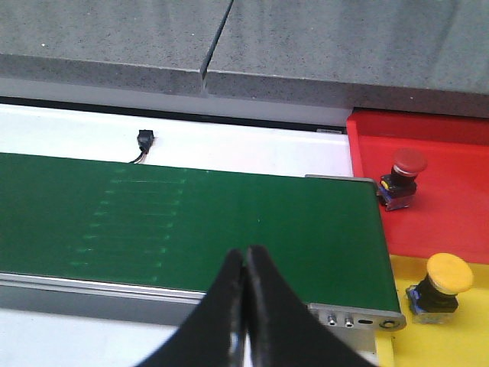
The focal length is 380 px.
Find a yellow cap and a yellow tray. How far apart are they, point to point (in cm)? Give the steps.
Yellow cap: pixel (451, 274), depth ≈ 33.1 cm
Yellow tray: pixel (455, 343), depth ≈ 36.3 cm
Difference across the image ≈ 7.8 cm
Depth difference = 36.3 − 33.1 = 3.2 cm
Distance = √(difference across the image² + depth difference²) = √(7.8² + 3.2²) = 8.4 cm
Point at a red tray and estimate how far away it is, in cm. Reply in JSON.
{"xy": [445, 219], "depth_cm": 46.8}
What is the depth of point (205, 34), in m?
0.608
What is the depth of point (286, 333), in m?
0.070
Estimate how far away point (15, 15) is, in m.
0.638
